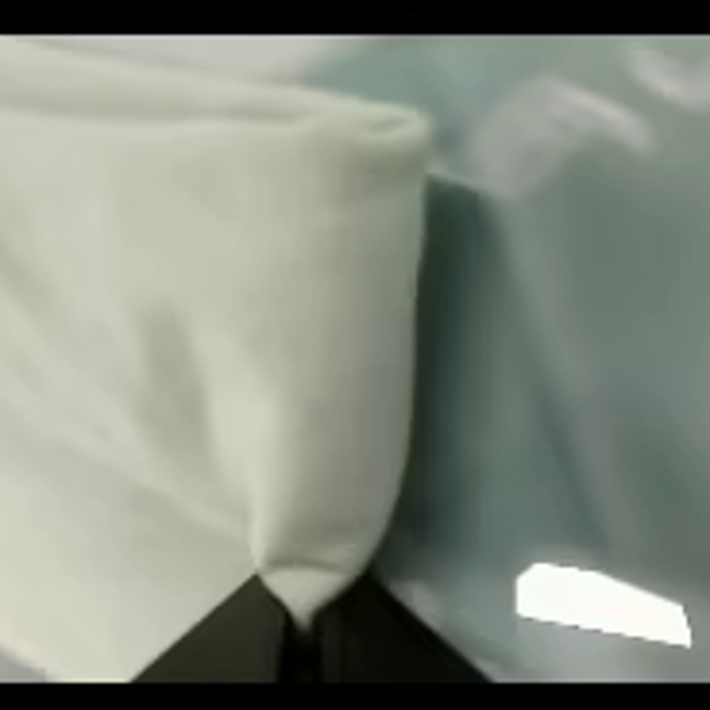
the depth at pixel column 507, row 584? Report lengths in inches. 6 in
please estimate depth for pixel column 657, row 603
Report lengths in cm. 14 cm
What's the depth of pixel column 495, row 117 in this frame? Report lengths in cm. 12 cm
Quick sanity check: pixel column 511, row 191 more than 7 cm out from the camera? yes
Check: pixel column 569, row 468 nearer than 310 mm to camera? yes
